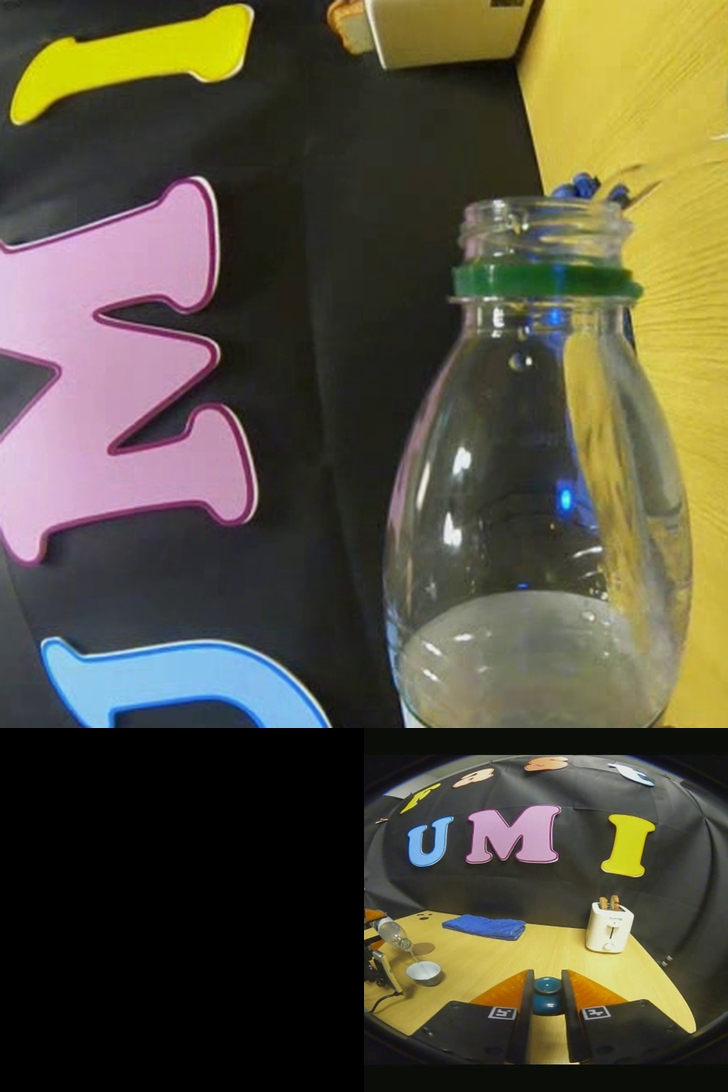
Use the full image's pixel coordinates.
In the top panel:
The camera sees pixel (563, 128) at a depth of 45 centimeters.
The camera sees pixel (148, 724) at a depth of 49 centimeters.
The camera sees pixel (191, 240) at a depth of 54 centimeters.
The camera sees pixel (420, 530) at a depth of 9 centimeters.
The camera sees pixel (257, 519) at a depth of 51 centimeters.
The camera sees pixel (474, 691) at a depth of 8 centimeters.
